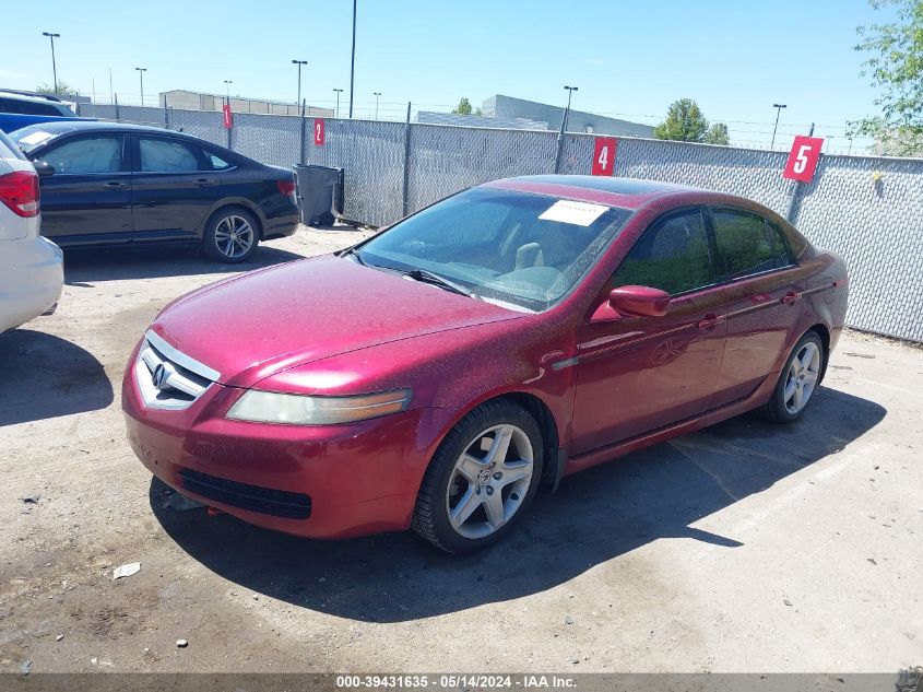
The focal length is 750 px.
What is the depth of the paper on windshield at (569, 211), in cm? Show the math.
Endpoints: (538, 218), (609, 209)
Real size ≈ 39.0 cm
Size in pixels = √((609 - 538)² + (218 - 209)²) = 72 px
Distance from the camera = focal length × real size / size in pixels = 750 × 39.0 / 72 = 406.2 cm
